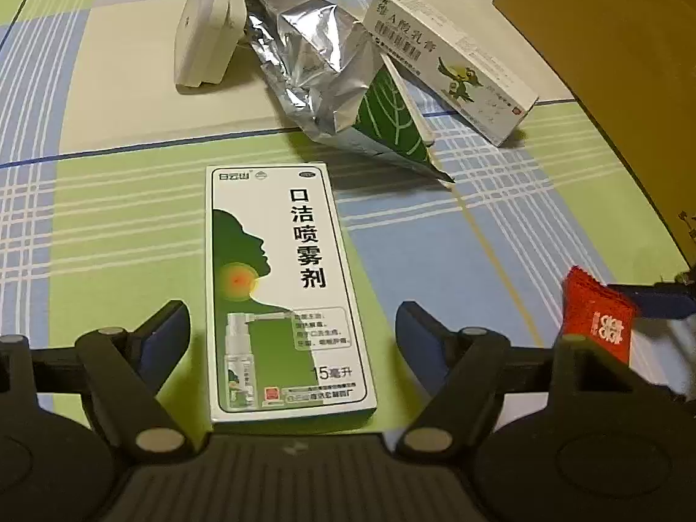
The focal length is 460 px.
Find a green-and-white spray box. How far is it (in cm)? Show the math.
Pixel: (286, 272)
Endpoints: (206, 301), (355, 296)
Apparent size = sqrt((355 - 206)^2 + (301 - 296)^2) = 149 px
Physical size: about 5.4 cm
Depth = focal length * physical size / apparent size = 460 * 5.4 / 149 = 16.7 cm
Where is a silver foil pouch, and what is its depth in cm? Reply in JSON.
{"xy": [323, 76], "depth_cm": 23.8}
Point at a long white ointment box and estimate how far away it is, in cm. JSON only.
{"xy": [452, 64], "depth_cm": 26.5}
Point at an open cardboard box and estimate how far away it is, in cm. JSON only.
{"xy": [636, 51], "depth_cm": 24.7}
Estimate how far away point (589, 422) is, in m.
0.056
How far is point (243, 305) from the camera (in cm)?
16.1
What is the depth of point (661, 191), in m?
0.247
